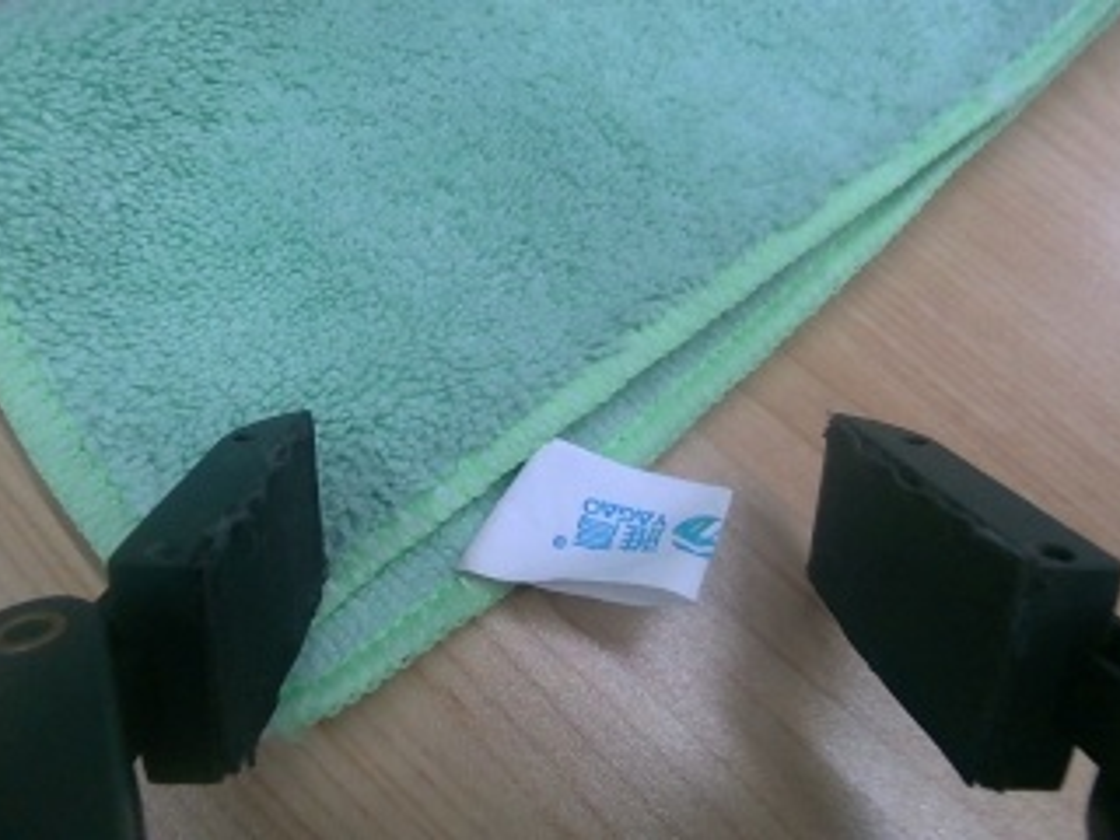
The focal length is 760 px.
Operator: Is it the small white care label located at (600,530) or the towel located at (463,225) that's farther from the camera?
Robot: The towel, it's more distant.
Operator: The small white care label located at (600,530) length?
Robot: Roughly 2.8 centimetres at its longest.
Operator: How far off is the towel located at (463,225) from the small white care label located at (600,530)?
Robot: It's about 5.5 centimetres.
